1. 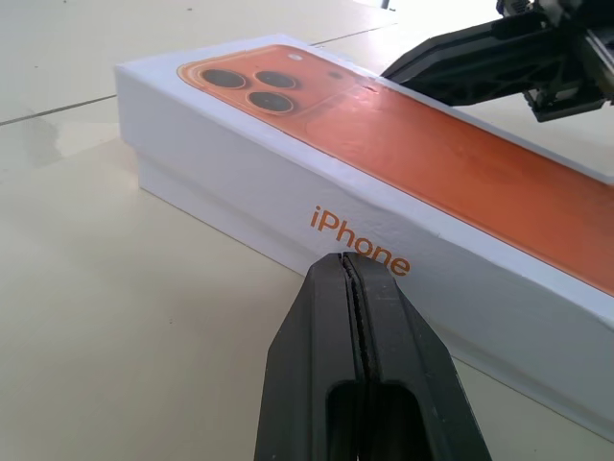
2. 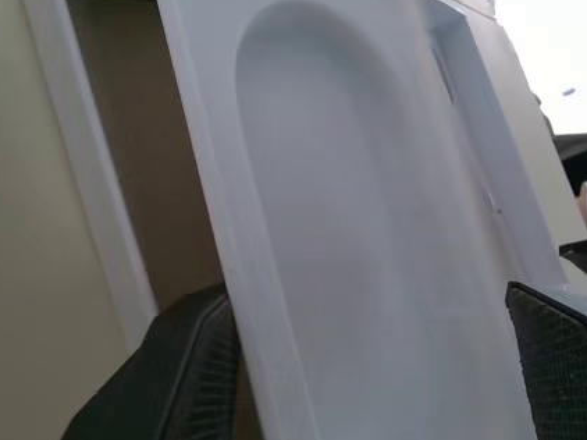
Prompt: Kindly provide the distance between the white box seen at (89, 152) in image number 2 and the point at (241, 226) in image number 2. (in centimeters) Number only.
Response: 4.6

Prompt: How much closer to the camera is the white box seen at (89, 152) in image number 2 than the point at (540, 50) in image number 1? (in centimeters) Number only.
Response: 2.3

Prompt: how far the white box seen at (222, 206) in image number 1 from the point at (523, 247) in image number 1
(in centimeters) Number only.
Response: 8.7

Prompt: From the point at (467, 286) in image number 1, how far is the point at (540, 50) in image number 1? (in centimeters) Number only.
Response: 11.3

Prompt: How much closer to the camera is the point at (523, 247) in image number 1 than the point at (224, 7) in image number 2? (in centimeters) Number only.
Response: 3.1

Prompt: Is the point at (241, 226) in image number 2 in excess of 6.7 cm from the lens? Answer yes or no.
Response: Yes.

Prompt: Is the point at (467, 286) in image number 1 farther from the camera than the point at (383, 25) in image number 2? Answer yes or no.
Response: No.

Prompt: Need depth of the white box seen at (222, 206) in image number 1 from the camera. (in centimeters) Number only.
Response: 12.3

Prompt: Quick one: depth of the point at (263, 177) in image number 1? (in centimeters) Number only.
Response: 10.1

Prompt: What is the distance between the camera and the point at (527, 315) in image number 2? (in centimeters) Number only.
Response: 9.0

